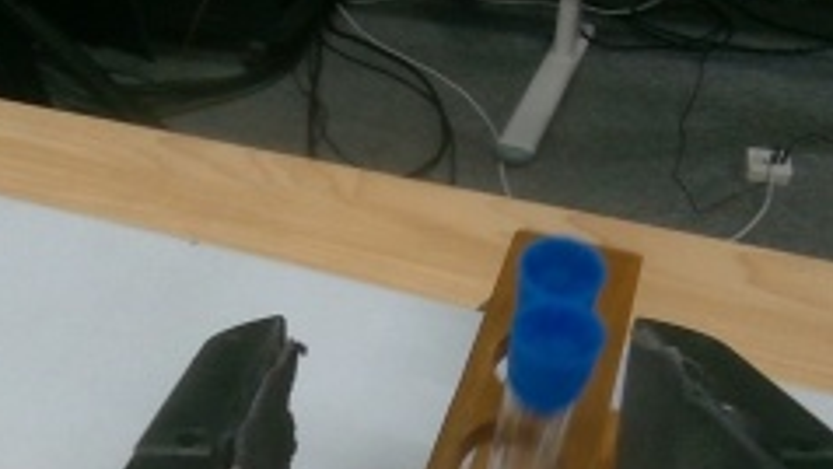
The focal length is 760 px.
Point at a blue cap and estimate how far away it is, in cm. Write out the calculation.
Location: (554, 330)
Endpoints: (532, 410), (566, 307)
Apparent size = √((566 - 532)² + (410 - 307)²) = 108 px
True size ≈ 2.0 cm
Depth = focal length × true size / apparent size = 760 × 2.0 / 108 = 14.1 cm
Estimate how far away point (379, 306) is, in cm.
31.2
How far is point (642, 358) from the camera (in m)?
0.097
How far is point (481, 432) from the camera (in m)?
0.169
